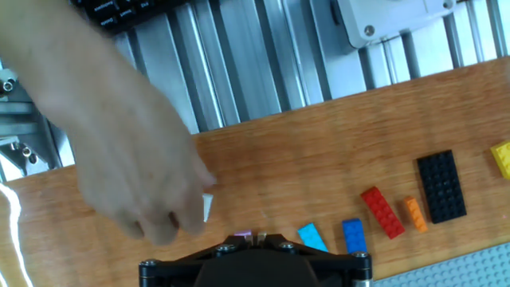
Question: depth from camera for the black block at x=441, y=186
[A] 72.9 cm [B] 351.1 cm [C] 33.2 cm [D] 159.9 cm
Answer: C

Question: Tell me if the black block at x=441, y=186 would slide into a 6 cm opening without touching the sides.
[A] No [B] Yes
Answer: B

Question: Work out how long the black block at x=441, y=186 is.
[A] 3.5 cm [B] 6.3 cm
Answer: B

